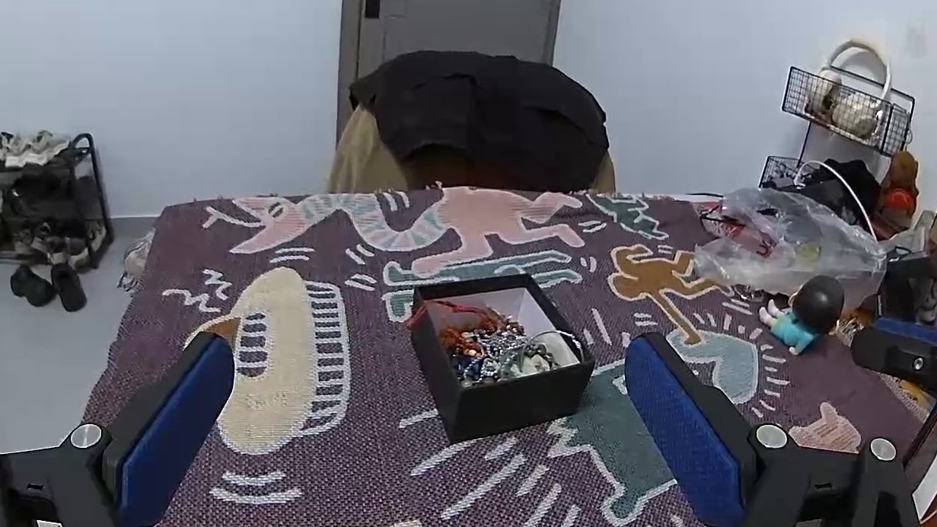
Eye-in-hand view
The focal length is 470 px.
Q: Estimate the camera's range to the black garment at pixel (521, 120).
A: Around 83.5 centimetres.
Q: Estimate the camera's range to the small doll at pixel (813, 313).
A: Around 35.4 centimetres.
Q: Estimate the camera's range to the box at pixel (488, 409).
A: Around 28.9 centimetres.
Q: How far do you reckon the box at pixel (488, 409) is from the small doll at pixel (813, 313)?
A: They're about 36.8 centimetres apart.
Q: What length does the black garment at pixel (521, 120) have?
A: Roughly 49.4 centimetres at its longest.
